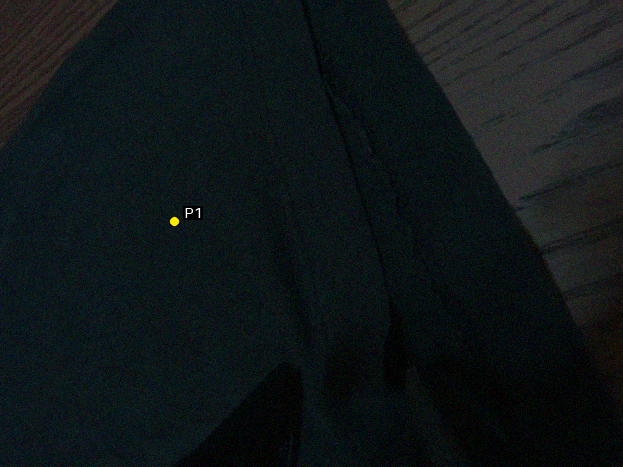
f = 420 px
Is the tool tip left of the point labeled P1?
no

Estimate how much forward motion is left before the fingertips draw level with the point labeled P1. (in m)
0.062 m

